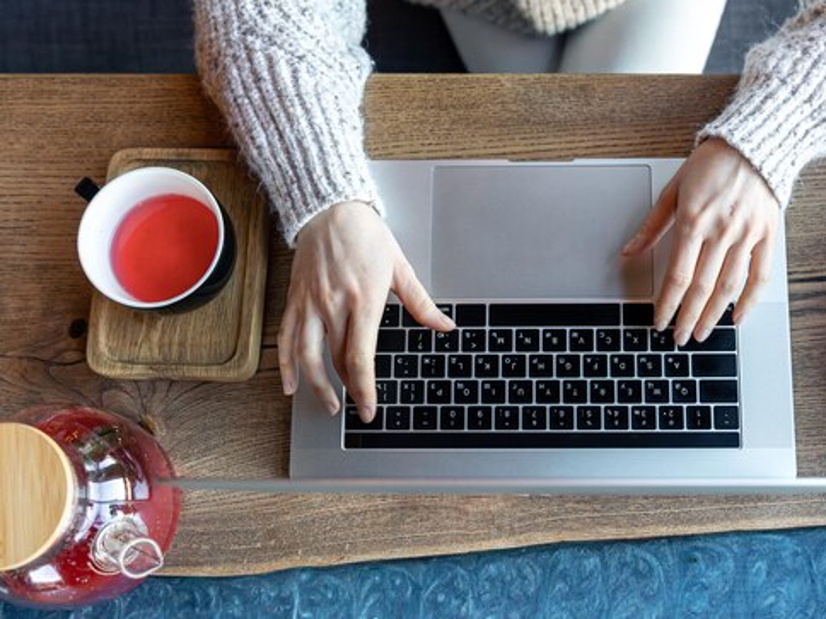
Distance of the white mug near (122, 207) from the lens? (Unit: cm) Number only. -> 81.4
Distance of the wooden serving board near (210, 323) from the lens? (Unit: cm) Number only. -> 84.4
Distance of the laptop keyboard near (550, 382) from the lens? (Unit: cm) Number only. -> 83.6
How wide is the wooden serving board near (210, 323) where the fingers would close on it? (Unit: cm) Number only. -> 11.5
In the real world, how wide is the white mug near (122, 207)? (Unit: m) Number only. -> 0.095
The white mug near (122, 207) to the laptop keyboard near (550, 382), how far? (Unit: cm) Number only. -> 30.7
